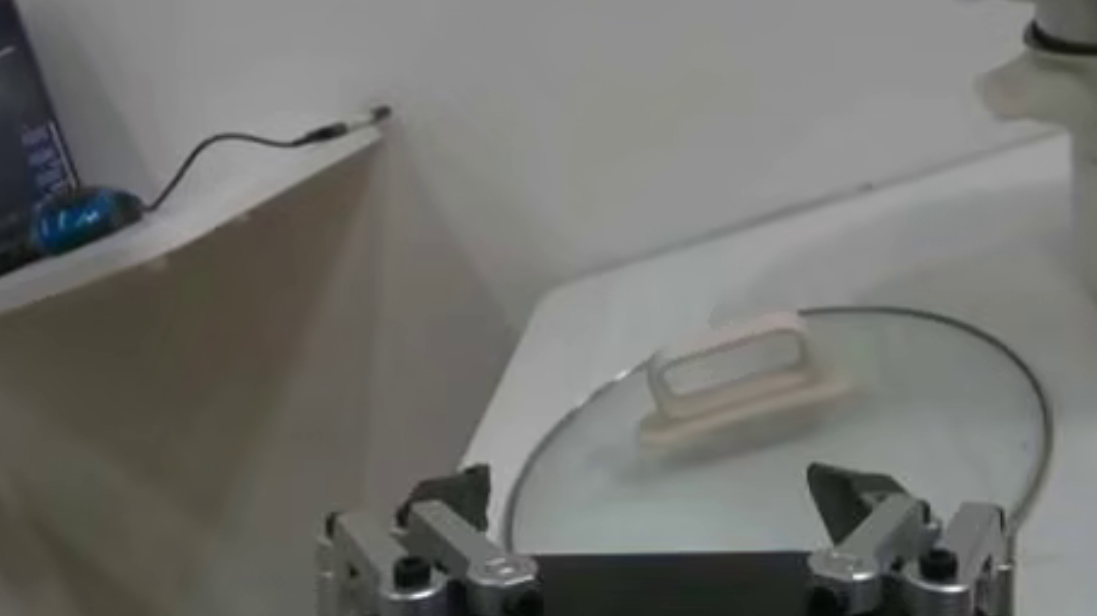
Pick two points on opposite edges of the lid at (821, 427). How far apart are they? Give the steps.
True size ≈ 28.6 cm
Opposite edges: (535, 451), (1048, 409)
Size in the image = √((1048 - 535)² + (451 - 409)²) = 515 px
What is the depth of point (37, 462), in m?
1.005
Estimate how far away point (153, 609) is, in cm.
107.1
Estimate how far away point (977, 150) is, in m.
0.699
